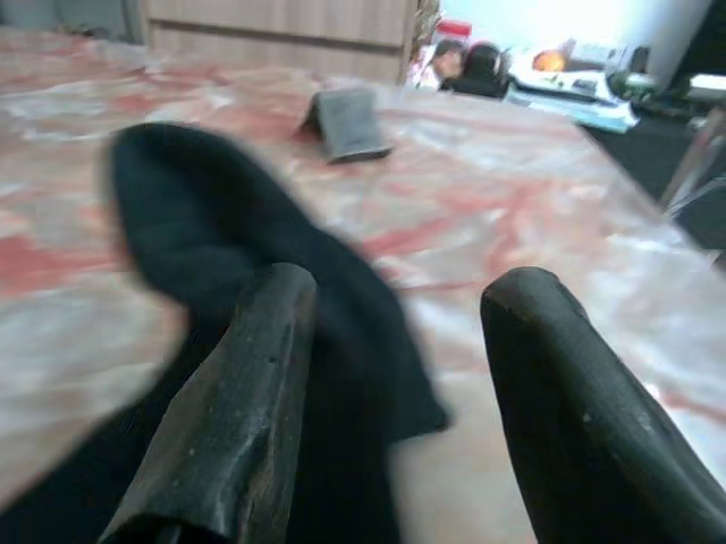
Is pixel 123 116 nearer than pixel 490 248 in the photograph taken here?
No

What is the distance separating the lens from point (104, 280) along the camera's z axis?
0.660 ft

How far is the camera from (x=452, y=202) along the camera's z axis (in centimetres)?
31.6

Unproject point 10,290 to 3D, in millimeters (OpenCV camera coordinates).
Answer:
(-155, 6, 194)

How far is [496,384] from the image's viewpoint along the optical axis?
0.096 metres

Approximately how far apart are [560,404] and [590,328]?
0.016 meters

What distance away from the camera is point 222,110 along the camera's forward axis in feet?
1.397

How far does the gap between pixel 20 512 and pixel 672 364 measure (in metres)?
0.242

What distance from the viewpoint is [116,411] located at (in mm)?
148

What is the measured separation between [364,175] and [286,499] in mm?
291

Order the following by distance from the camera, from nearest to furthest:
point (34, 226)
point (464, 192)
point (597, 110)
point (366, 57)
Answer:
point (34, 226)
point (464, 192)
point (366, 57)
point (597, 110)

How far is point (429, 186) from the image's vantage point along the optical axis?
0.335m

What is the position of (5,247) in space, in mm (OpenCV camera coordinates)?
(-177, -15, 219)

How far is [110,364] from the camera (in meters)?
0.165

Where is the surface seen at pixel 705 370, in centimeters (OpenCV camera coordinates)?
(14.8, 4.1, 19.6)

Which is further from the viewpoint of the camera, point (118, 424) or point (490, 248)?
point (490, 248)

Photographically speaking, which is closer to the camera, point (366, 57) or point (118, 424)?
point (118, 424)

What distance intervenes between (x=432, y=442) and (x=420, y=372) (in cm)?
3.5

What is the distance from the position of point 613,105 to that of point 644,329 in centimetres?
114.7

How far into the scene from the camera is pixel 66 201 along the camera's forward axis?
248mm

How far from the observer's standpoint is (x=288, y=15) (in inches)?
32.97

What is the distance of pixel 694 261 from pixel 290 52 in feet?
2.669

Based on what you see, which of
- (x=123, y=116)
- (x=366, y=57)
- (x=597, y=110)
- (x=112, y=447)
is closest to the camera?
(x=112, y=447)
